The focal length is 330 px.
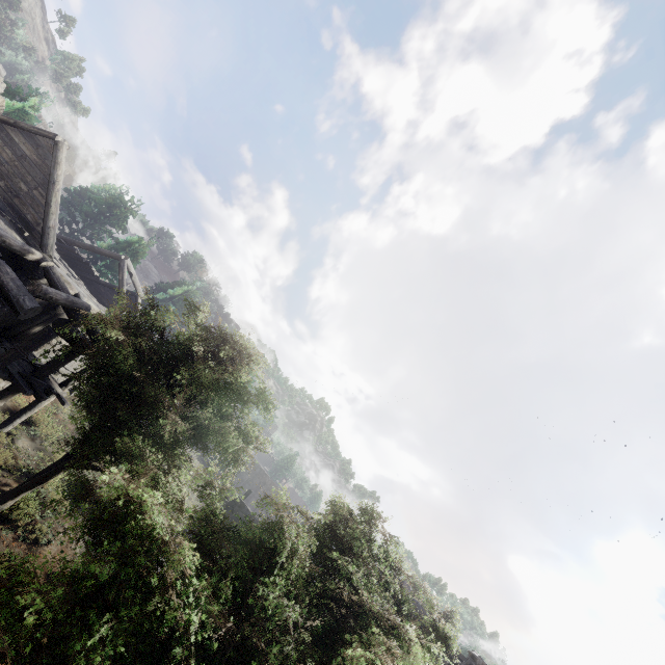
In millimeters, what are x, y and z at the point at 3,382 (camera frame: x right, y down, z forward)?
(-14782, 2265, 14945)

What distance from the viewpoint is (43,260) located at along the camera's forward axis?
1184 centimetres

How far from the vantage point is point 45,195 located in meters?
12.7

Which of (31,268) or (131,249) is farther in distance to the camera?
(131,249)

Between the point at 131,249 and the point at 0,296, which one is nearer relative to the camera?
the point at 0,296

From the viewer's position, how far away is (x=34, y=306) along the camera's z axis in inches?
374

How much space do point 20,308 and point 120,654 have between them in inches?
377

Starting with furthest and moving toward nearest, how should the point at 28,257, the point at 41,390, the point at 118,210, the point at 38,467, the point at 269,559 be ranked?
the point at 118,210, the point at 38,467, the point at 41,390, the point at 28,257, the point at 269,559

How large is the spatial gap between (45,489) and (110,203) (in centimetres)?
3362

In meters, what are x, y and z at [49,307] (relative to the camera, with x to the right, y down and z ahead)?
(-11.44, -1.03, 13.43)

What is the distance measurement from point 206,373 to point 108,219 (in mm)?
34528

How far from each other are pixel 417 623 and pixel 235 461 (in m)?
7.26

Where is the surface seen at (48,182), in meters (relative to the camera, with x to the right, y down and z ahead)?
(-10.98, -5.80, 12.85)

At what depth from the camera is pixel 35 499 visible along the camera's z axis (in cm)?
1185

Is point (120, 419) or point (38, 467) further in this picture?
point (38, 467)

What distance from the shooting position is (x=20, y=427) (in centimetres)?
1457

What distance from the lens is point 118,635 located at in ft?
11.4

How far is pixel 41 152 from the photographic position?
13.2 meters

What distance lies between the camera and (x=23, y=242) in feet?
38.0

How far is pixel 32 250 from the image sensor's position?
37.4 ft

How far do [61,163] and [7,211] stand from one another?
2846 mm

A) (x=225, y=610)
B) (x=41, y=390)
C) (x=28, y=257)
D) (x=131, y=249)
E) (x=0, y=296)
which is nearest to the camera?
(x=225, y=610)

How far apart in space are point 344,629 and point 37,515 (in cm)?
1131
